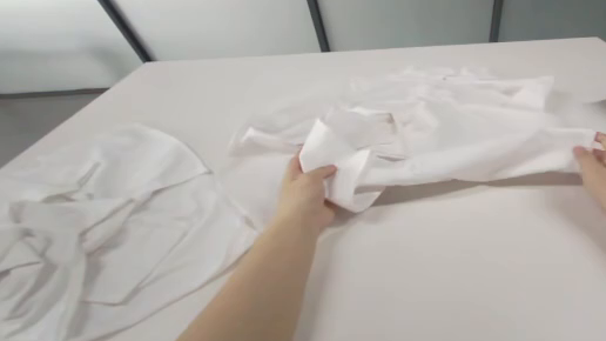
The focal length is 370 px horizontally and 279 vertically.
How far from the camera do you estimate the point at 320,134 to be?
509 mm

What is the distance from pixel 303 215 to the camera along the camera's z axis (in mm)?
439

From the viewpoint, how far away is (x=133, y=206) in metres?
0.59

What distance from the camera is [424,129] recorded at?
0.54 m

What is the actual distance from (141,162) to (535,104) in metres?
0.65

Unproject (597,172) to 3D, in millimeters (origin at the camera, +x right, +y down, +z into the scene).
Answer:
(328, 13, 351)

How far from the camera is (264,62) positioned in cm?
91.0

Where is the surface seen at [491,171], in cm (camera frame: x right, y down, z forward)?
(23.5, 0.8, 43.2)

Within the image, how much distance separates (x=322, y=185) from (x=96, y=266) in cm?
27.5

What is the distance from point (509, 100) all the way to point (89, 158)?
71.8 cm

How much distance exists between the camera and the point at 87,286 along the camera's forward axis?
1.692ft

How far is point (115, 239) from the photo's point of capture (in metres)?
0.56

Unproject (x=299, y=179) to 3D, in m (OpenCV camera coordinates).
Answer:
(-0.002, 0.013, 0.467)

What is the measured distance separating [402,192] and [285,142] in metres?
0.21

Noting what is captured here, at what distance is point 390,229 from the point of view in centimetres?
45.8

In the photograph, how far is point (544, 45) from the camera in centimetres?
74.5

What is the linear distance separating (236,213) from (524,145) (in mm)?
388
